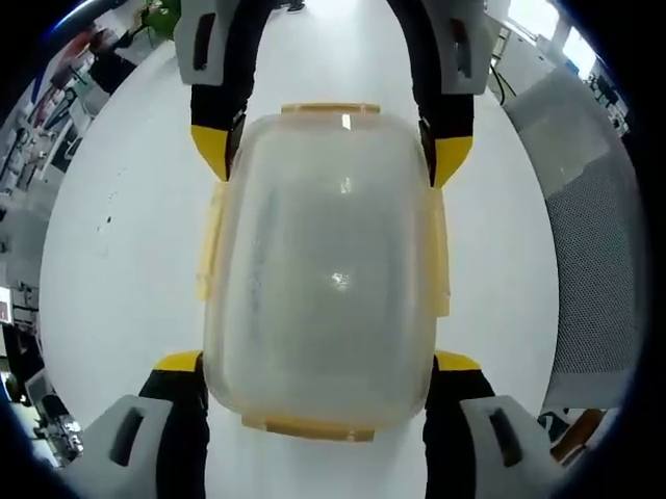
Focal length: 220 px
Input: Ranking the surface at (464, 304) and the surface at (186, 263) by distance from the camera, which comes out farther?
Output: the surface at (186, 263)
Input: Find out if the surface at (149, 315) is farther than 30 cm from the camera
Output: no
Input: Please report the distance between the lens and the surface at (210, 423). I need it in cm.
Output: 13.9 cm
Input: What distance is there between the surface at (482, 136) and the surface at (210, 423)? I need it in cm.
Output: 43.1 cm
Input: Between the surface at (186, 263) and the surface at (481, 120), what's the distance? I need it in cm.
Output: 38.5 cm
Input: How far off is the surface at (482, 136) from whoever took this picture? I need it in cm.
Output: 19.2 cm
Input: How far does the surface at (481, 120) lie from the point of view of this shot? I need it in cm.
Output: 20.0 cm
